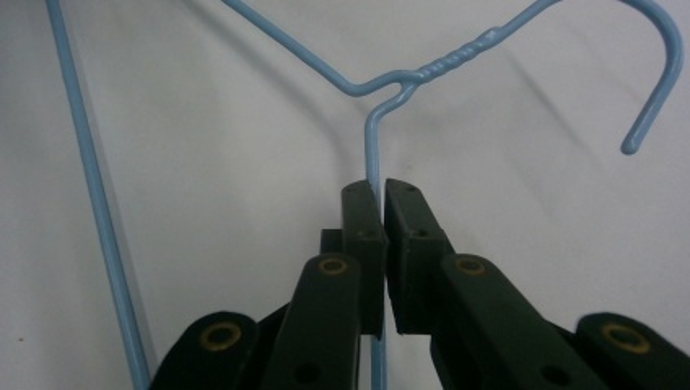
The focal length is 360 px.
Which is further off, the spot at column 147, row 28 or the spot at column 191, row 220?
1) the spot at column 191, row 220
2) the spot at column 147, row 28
2
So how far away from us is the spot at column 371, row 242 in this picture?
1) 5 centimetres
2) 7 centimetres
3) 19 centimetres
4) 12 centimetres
2
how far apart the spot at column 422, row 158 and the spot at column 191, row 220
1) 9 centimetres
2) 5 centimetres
1
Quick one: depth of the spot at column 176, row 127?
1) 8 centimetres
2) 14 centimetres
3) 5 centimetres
2
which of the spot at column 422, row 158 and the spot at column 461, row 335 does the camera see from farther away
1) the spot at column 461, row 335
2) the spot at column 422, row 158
2
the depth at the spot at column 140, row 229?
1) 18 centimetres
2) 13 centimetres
2
